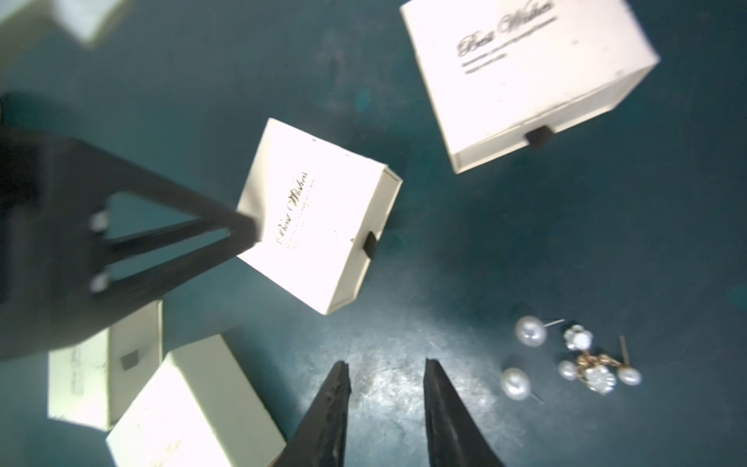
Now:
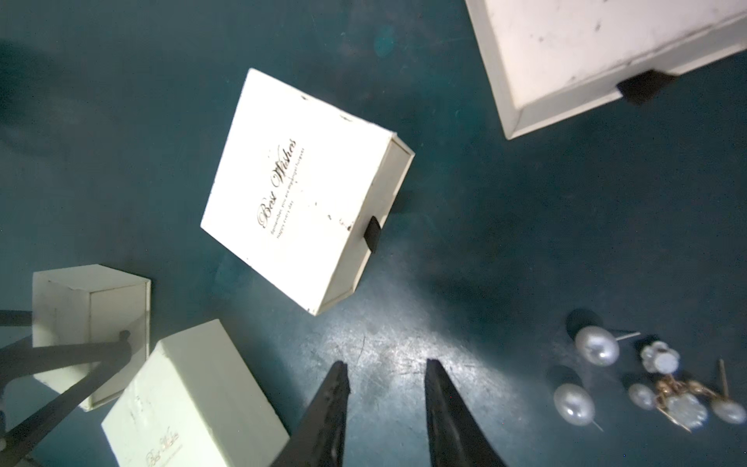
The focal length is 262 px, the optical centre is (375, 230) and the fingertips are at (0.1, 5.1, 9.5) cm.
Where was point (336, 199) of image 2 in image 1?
[340, 218]
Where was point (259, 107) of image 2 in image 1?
[279, 147]
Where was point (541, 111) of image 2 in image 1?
[474, 154]
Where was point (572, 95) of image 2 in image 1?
[491, 144]
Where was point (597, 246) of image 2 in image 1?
[527, 254]
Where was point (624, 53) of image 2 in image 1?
[517, 118]
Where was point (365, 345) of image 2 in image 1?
[351, 347]
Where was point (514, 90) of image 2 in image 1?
[448, 142]
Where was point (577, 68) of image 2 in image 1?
[488, 127]
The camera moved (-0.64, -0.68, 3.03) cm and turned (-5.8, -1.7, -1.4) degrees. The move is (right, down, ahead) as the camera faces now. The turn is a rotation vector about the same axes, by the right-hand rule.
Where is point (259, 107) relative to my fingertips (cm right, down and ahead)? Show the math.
In image 1: (279, 147)
Lens distortion: small, but non-square pixels can throw off triangulation
Depth by eye ≈ 12.1 cm
Right of the camera ≈ -5.3 cm
Down from the camera ≈ -5.3 cm
From the fingertips = (right, down, depth) - fingertips = (-5.3, -5.3, 12.1) - (0.1, 5.1, 9.5) = (-5.4, -10.4, 2.6) cm
Would the fingertips close on that exact spot? no
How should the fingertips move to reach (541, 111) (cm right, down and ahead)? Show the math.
In image 1: (474, 154)
Lens distortion: small
With the camera's turn undone = (474, 154) rotated by (5.8, 1.7, 1.4) degrees = (489, 126)
Shift in x = 489 - 541 = -52 px
Pixels from centre = 489 - 375 = 114 px
Depth = (focal length × move right - pixels from centre × move ahead) / shift = (262 × (-0.64) - 114 × 3.03) / (-52) = (-167.68 - 345.42) / (-52) = -513.1 / (-52) = 9.9 cm
Right of the camera ≈ 6.3 cm
Down from the camera ≈ -4.2 cm
From the fingertips = (right, down, depth) - fingertips = (6.3, -4.2, 9.9) - (0.1, 5.1, 9.5) = (6.2, -9.3, 0.4) cm
Would the fingertips close on that exact spot? no
